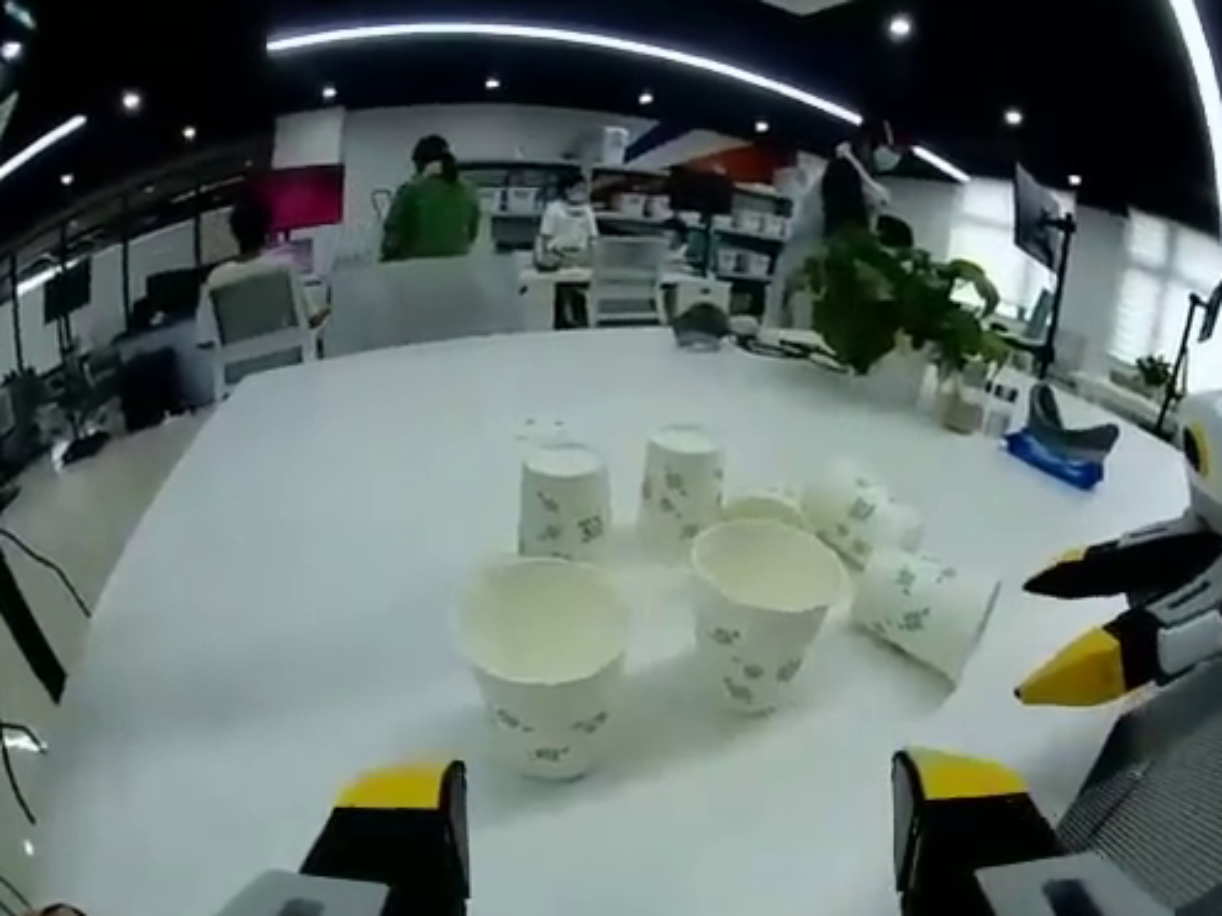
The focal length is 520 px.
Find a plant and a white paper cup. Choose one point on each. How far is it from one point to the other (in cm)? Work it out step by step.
Plant: at (877, 297), depth ≈ 70.3 cm
White paper cup: at (680, 495), depth ≈ 35.9 cm
Offset across the image ≈ 44.6 cm
Depth offset = 70.3 - 35.9 = 34.4 cm
Straight-line distance = sqrt(offset across the image^2 + depth offset^2) = sqrt(44.6^2 + 34.4^2) = 56.3 cm
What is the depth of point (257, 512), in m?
0.379
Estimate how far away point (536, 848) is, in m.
0.188
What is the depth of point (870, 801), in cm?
21.9
